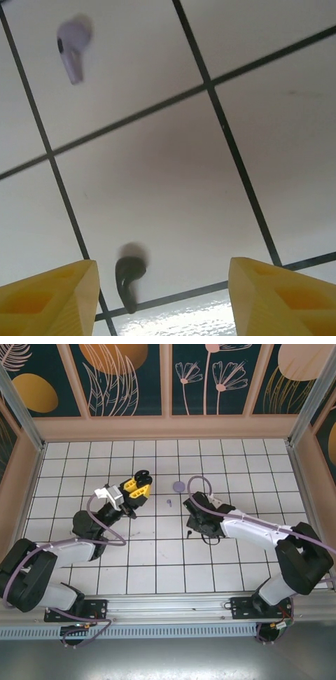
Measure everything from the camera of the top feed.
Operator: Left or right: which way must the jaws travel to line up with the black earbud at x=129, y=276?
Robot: Should be left.
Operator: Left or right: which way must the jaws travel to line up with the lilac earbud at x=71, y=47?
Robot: Should be left.
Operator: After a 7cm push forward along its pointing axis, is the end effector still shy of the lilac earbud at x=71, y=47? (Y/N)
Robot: Y
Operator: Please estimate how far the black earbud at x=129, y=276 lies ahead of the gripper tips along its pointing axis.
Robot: About 4.0cm along the axis.
